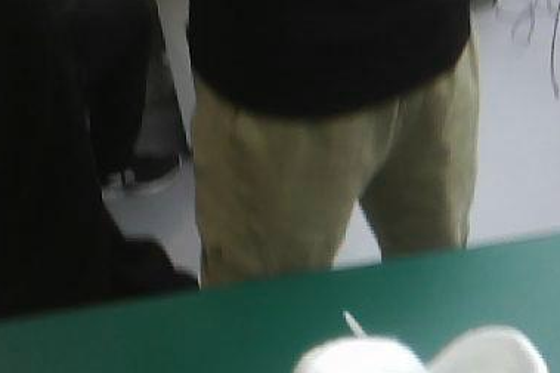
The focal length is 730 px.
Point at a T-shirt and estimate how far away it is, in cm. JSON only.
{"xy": [300, 31], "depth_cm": 72.8}
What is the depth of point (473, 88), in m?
0.873
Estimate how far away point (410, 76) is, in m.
0.783
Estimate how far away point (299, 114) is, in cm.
78.0
